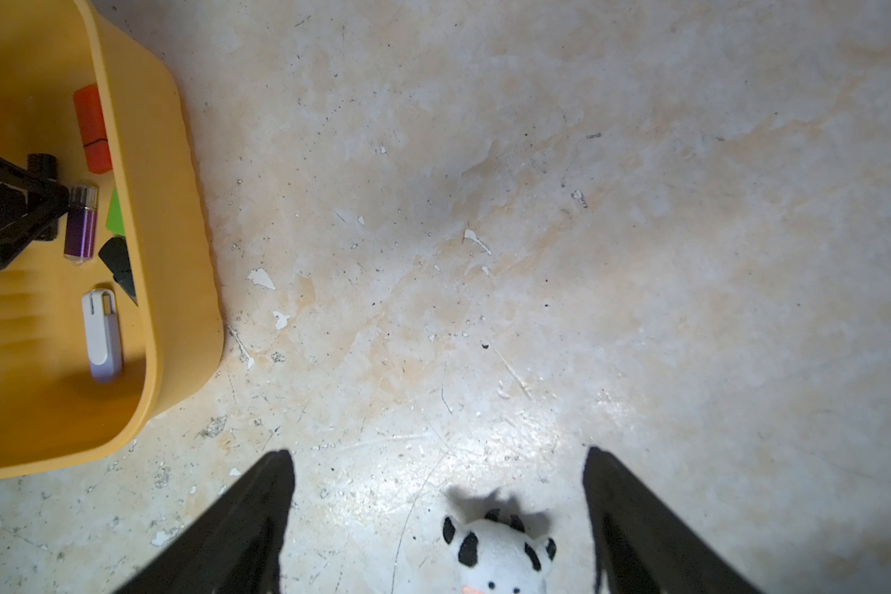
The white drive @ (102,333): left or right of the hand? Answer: left
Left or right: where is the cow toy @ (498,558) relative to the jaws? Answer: right
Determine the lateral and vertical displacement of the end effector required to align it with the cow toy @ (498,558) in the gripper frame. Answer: 4.1 centimetres to the right, then 12.9 centimetres down
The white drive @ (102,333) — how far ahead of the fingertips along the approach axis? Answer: roughly 13.5 centimetres
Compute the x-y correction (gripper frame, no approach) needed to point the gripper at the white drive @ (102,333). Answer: 22.0 centimetres to the left, then 5.5 centimetres down
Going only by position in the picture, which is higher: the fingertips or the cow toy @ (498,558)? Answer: the fingertips
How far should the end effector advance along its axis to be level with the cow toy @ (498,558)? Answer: roughly 4.6 centimetres
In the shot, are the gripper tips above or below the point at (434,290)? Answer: below
